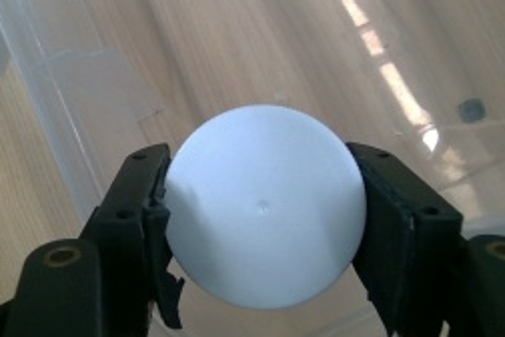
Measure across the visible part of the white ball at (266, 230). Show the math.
True size: about 4.0 cm
Edge pixels: (266, 105), (266, 307)
Apparent size = 307 - 105 = 202 px
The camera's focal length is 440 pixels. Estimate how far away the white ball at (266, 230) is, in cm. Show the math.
Distance = focal length * true size / apparent size = 440 * 4.0 / 202 = 8.7 cm
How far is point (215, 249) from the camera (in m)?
0.085
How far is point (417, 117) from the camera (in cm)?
20.8
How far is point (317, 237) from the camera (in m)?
0.085
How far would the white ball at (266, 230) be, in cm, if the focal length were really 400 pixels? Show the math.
Distance = focal length * true size / apparent size = 400 * 4.0 / 202 = 7.9 cm
